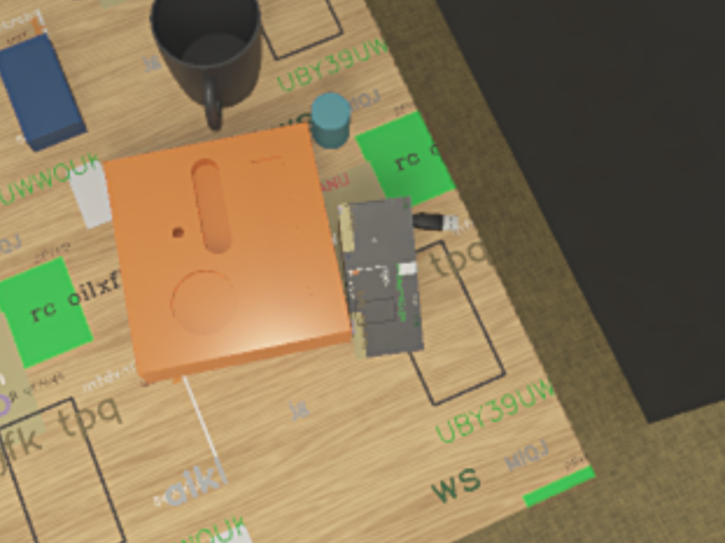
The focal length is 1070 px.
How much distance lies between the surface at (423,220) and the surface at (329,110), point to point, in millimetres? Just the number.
116

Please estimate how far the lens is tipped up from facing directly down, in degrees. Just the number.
13

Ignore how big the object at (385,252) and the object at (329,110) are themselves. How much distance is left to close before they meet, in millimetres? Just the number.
69

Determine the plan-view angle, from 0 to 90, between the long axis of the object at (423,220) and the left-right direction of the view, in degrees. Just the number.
4

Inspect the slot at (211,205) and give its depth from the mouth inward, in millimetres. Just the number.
15

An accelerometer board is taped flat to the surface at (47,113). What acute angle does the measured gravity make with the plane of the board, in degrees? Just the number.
90

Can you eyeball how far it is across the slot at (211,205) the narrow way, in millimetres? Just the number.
22

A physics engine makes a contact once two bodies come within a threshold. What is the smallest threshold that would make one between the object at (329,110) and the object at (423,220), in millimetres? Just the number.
83

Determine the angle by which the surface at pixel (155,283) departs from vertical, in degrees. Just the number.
90

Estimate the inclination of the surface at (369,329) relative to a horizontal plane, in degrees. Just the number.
34

